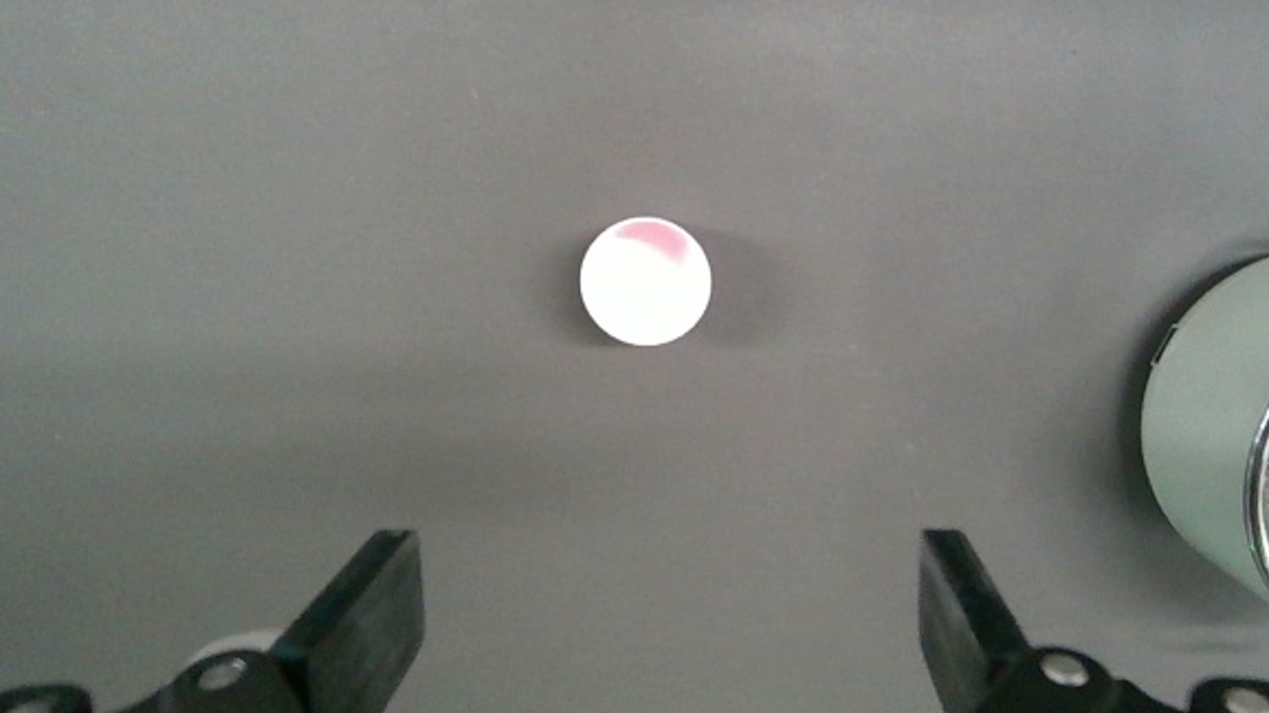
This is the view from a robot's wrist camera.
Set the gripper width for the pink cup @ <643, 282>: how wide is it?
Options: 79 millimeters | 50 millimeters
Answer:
79 millimeters
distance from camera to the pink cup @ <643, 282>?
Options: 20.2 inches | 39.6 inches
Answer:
20.2 inches
